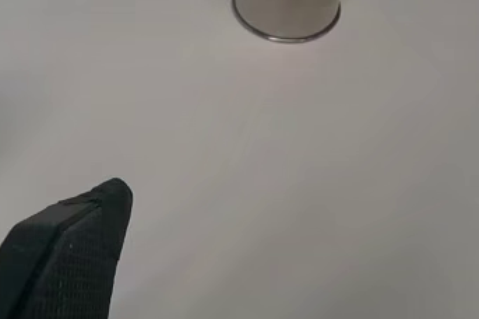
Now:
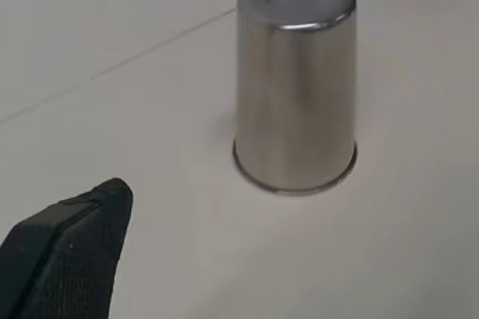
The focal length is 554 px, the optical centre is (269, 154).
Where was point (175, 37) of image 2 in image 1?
out of view
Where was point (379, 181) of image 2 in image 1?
[359, 41]
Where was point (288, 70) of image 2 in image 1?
out of view
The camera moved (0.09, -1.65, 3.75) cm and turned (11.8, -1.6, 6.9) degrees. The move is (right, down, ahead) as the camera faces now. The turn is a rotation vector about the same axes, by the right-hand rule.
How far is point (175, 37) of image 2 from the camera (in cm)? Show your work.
Same point in image 1: out of view, so can't triangulate
Depth ≈ 33.0 cm
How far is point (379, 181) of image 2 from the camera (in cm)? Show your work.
Same point in image 1: (359, 41)
Lens distortion: small
Corrected for the turn = (359, 41) rotated by (-11.8, 1.6, -6.9) degrees = (366, 145)
Disparity in y = 145 - 181 = -36 px
Pixels from centre = 145 - 154 = -9 px
Depth = (focal length * move down - pixels from centre * move ahead) / disparity = (554 * (-1.65) - (-9) * 3.75) / (-36) = (-914.1 - (-33.75)) / (-36) = -880.35 / (-36) = 24.5 cm
